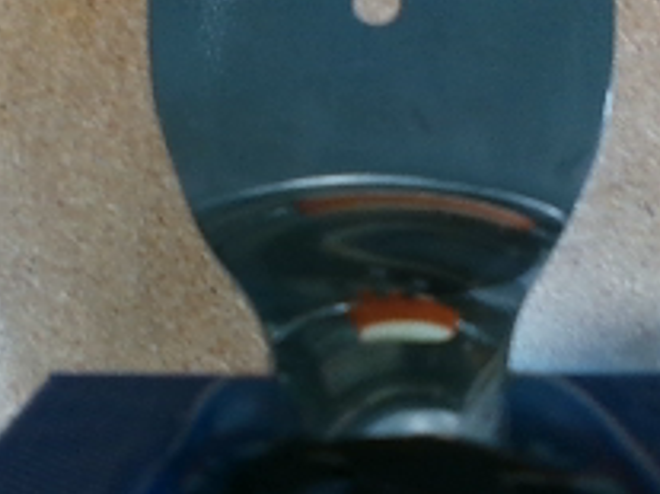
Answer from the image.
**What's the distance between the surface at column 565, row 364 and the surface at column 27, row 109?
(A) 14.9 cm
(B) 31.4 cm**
A

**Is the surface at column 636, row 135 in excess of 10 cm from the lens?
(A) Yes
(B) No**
A

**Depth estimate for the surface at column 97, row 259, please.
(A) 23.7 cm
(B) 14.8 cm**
A

